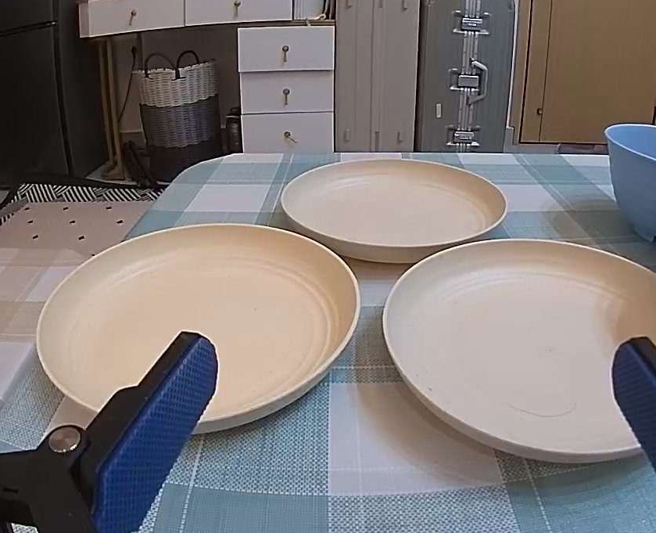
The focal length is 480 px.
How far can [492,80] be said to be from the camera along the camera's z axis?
2048 millimetres

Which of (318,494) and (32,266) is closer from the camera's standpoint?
(318,494)

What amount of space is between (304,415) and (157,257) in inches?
8.56

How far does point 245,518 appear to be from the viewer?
8.35 inches

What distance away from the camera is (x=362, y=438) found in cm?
25.6

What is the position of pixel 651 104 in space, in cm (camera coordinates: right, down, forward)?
(229.5, -111.7, 266.9)

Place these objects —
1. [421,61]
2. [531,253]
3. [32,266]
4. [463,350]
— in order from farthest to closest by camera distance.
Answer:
1. [421,61]
2. [32,266]
3. [531,253]
4. [463,350]

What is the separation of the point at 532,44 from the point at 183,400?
10.287 ft

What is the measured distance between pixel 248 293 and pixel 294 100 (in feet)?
6.270

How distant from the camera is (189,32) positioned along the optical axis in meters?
2.248

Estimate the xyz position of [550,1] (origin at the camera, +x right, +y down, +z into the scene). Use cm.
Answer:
(135.7, -165.8, 240.1)

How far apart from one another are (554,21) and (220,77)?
2.092 meters

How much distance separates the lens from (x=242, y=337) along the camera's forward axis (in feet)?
1.089

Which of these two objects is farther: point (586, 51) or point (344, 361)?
point (586, 51)

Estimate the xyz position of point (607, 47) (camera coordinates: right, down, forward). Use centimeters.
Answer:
(183.4, -144.0, 251.4)

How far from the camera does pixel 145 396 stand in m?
0.087

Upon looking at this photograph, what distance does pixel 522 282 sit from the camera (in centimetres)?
37.1

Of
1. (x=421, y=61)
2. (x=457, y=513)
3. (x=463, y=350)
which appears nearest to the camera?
(x=457, y=513)

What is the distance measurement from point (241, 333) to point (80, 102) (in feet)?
7.920

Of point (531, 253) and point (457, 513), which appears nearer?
point (457, 513)

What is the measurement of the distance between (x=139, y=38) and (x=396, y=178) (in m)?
2.245

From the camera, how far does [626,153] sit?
1.296 ft

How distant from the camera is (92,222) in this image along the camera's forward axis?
185.8 cm
